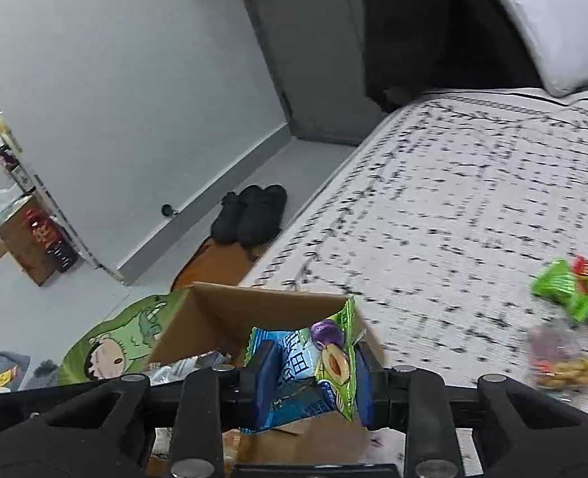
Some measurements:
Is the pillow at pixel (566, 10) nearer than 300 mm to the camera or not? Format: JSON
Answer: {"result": false}
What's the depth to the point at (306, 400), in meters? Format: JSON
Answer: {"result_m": 0.123}
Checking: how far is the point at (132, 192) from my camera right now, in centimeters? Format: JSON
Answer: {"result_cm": 132.1}
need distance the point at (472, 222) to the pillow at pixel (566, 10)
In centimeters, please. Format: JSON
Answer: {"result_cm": 42.7}
